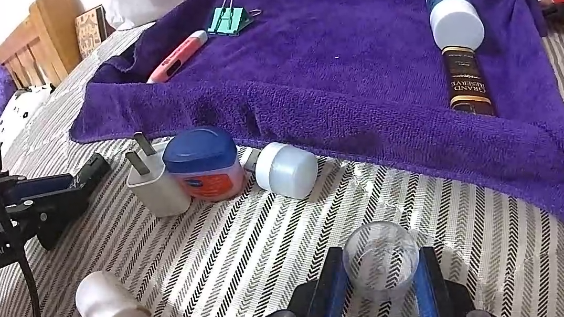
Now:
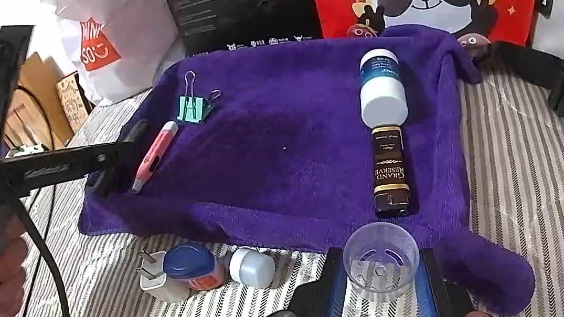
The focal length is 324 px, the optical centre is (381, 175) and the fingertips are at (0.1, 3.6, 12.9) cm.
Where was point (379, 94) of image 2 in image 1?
[455, 9]
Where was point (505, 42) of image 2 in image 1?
out of view
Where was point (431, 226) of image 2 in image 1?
[540, 125]
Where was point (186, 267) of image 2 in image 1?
[196, 152]
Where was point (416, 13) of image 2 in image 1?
out of view
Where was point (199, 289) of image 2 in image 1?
[204, 197]
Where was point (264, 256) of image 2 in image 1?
[306, 152]
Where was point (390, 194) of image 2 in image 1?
[472, 106]
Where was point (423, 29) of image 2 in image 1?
out of view
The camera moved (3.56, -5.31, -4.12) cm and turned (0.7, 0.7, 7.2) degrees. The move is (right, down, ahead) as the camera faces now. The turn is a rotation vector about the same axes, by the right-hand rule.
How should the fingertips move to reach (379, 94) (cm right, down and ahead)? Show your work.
In image 1: (455, 9)
Lens distortion: too large to triangulate
Depth by eye ≈ 23.6 cm
Right of the camera ≈ -0.1 cm
Down from the camera ≈ -6.1 cm
Offset = (right, down, depth) - fingertips = (-0.1, -6.1, 23.6) - (0.1, 3.6, 12.9) = (-0.2, -9.7, 10.7) cm
Would closing now pinch that exact spot? no
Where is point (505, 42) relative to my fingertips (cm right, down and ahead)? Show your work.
In image 1: out of view, so can't triangulate
Depth by eye ≈ 29.4 cm
Right of the camera ≈ 12.7 cm
Down from the camera ≈ -13.7 cm
Offset = (right, down, depth) - fingertips = (12.7, -13.7, 29.4) - (0.1, 3.6, 12.9) = (12.6, -17.3, 16.5) cm
Would closing now pinch that exact spot? no
